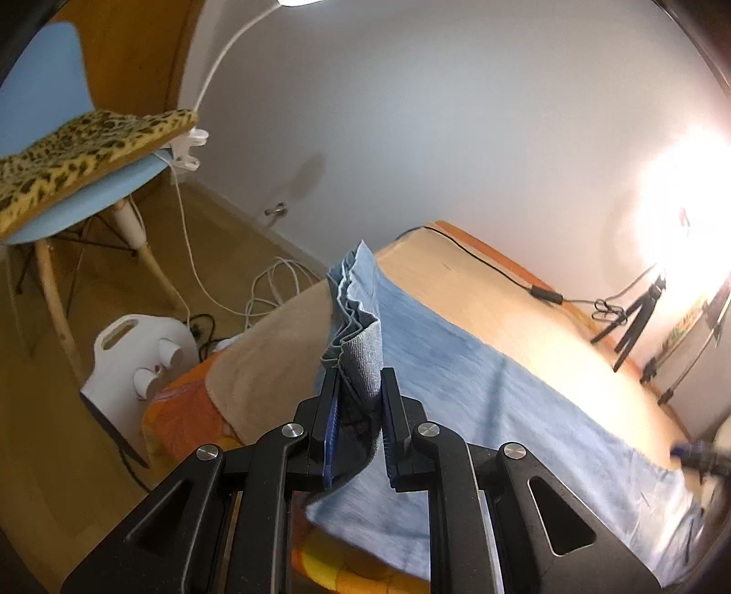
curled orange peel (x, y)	not found
white fan heater position in the image	(136, 360)
pixel (249, 274) depth (from camera)	79.8 cm
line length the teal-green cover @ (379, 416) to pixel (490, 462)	not found
3D dist pixel (580, 396) to pixel (254, 330)	38.5 cm
